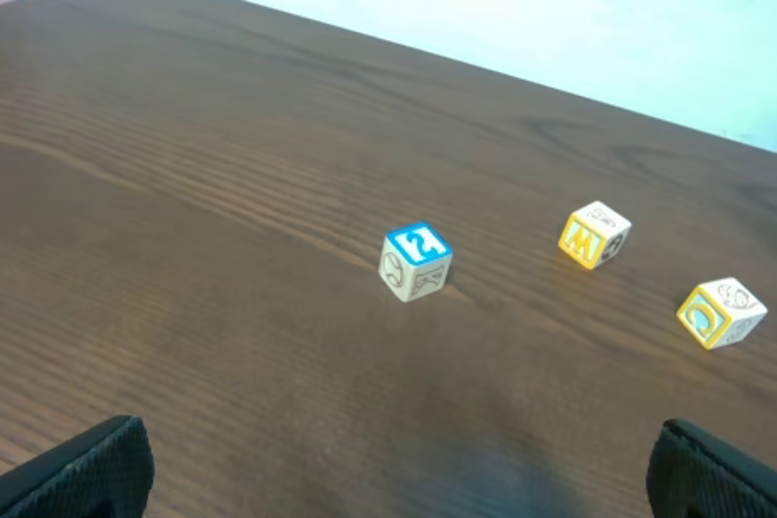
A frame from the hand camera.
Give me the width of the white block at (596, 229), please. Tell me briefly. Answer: The span of the white block at (596, 229) from edge to edge is 3.9 cm.
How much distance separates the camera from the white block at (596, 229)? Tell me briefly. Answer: Seen from the camera, the white block at (596, 229) lies at a depth of 35.2 cm.
